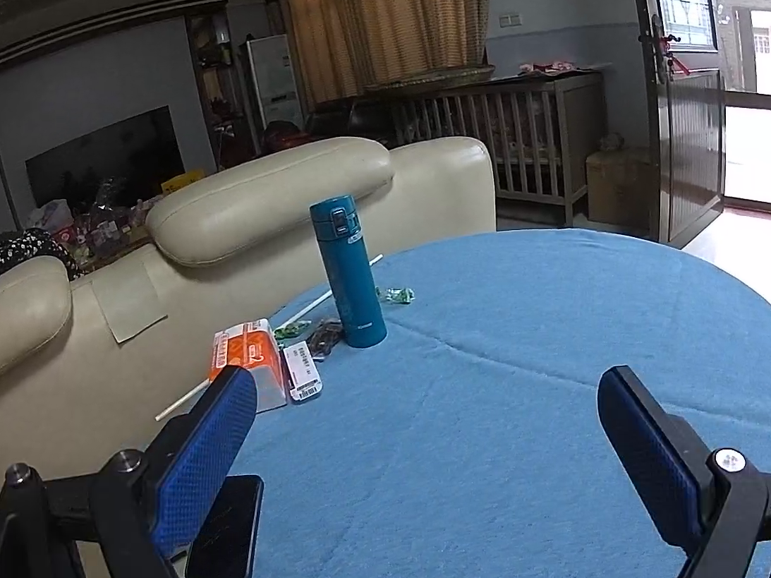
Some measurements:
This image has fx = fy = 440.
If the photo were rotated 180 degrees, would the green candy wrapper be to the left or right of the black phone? left
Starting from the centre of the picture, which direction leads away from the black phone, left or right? right
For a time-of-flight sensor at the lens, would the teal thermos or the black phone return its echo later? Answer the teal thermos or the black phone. the teal thermos
